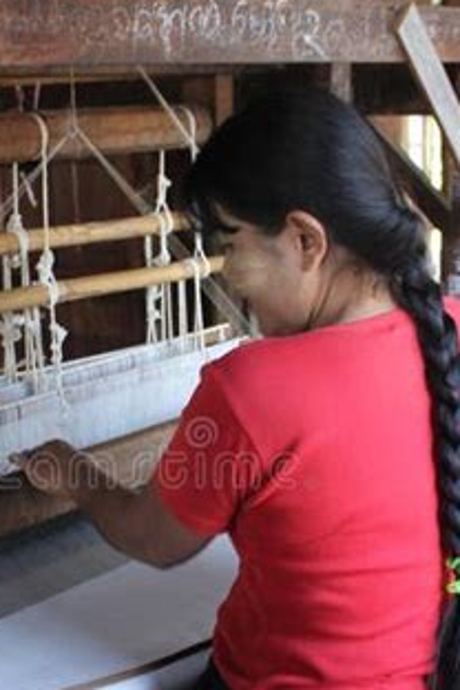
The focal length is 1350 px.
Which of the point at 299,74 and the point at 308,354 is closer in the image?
the point at 308,354

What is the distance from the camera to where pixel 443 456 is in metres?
1.63

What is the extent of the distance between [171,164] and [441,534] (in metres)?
4.00

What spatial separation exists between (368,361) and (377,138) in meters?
0.33

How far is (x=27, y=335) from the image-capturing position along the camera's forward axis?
239 centimetres

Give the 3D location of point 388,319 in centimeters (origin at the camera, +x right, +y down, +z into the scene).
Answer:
(19, -3, 163)

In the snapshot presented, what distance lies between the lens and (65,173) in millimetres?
7318

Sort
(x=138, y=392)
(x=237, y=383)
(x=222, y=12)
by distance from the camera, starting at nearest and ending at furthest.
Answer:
(x=237, y=383)
(x=222, y=12)
(x=138, y=392)

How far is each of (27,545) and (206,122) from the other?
3.37 feet

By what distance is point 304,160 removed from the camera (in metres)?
1.60

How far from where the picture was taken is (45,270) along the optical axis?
2.30 metres

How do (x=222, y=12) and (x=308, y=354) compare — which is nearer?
(x=308, y=354)

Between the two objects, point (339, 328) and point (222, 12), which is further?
point (222, 12)

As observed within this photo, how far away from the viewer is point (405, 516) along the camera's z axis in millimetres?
1631

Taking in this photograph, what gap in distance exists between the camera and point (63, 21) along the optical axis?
170 centimetres

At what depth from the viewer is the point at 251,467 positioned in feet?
5.15

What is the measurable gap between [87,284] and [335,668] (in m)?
1.05

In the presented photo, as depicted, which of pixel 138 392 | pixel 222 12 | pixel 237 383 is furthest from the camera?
pixel 138 392

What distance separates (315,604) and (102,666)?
39 cm

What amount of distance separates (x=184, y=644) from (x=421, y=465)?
0.56m

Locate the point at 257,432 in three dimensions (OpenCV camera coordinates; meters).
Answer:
(0.03, 0.10, 1.54)

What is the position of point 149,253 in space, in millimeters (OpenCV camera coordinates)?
(-161, -181, 2695)

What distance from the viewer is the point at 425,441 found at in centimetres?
163
